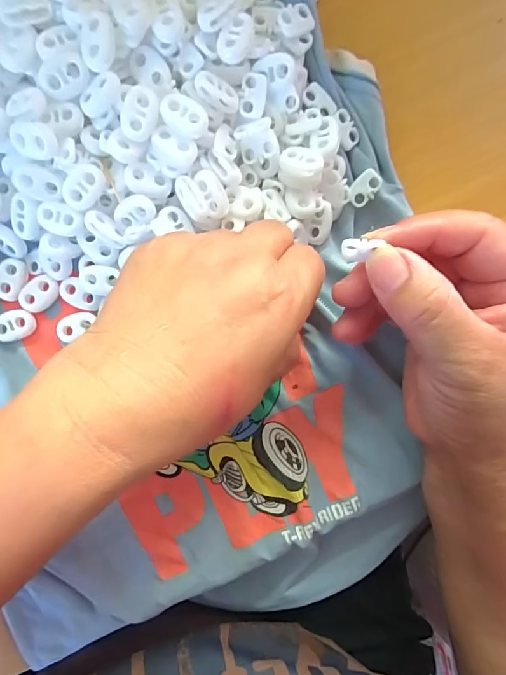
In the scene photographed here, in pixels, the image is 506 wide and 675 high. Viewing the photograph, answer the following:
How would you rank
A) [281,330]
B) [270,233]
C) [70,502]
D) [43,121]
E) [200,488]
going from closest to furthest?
[70,502] < [281,330] < [270,233] < [43,121] < [200,488]

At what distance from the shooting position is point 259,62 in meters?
0.20

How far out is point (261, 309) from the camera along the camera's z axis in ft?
0.49

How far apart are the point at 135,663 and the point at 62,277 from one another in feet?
0.76

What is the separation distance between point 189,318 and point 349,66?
167 mm

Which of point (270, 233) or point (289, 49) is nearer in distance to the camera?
point (270, 233)

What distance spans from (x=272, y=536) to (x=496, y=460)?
12.4cm

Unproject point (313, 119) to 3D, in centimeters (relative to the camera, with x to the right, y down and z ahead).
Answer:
(3.0, -10.6, 21.0)

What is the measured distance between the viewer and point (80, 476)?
4.96 inches

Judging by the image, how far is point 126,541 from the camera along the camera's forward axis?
0.21 metres

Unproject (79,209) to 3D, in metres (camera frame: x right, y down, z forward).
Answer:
(-0.084, -0.060, 0.201)

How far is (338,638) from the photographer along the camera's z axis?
25.7 cm

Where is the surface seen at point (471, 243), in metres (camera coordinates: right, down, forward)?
(0.083, -0.034, 0.154)

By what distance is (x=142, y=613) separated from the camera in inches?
8.49

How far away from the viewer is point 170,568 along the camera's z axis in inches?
8.51

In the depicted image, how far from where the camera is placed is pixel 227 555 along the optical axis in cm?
21.6

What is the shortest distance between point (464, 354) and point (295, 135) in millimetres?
137

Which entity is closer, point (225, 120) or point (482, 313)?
point (482, 313)

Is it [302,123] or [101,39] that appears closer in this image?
[101,39]

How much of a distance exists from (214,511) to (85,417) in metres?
0.12

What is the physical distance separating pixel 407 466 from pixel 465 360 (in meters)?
0.10

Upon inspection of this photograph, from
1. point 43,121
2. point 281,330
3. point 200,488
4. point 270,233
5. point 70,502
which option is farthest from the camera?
point 200,488

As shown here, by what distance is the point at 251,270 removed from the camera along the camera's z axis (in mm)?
153
